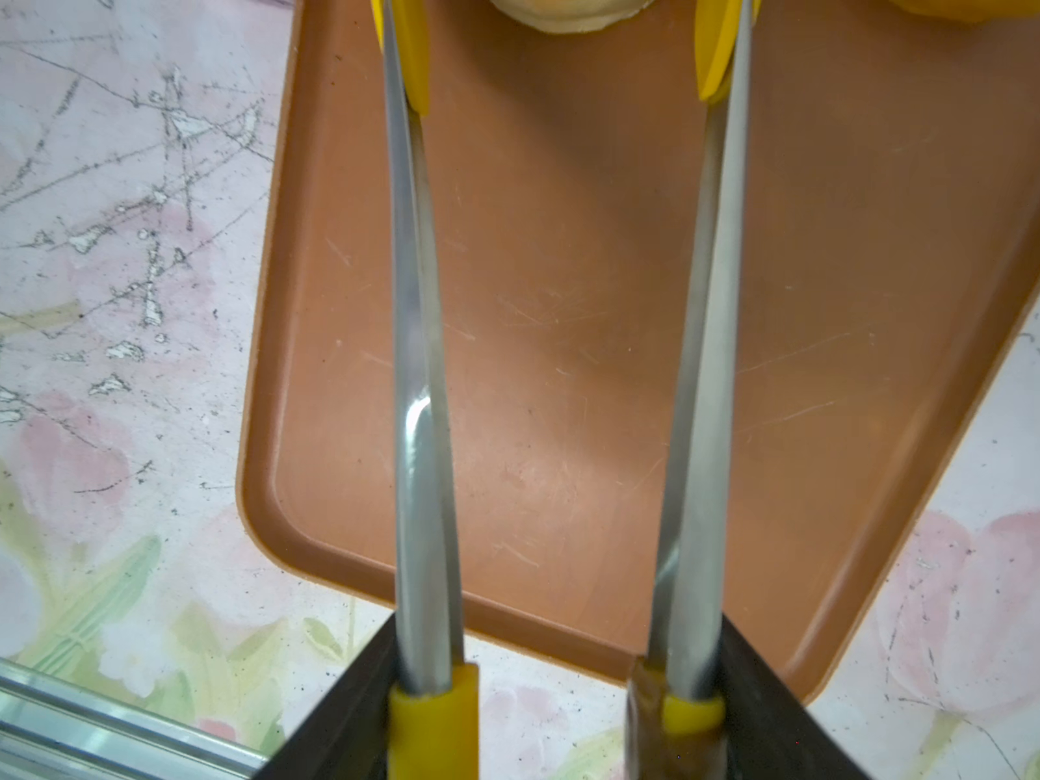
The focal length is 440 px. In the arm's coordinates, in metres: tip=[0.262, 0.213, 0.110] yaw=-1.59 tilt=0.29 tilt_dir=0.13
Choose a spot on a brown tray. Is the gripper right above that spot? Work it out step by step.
Brown tray: pixel (935, 136)
Where the gripper would land: (562, 469)
Error right in the image ≈ 0.129 m
Error up in the image ≈ 0.119 m
Image right, in the arm's axes = (cos(yaw), sin(yaw)) = (cos(-1.59), sin(-1.59)) = (-0.019, -1.000)
Image up, in the arm's axes = (-sin(yaw), cos(yaw)) = (1.000, -0.019)
Move = error right · image right + error up · image up = 0.129 · (-0.019, -1.000) + 0.119 · (1.000, -0.019) = (0.117, -0.131) m
Target = tip + move = (0.262, 0.213) + (0.117, -0.131) = (0.379, 0.082) m
Length of the move = √(0.117² + (-0.131)²) = 0.176 m
Lined up (within 0.02 m)? 0.176 ≥ 0.02, so no
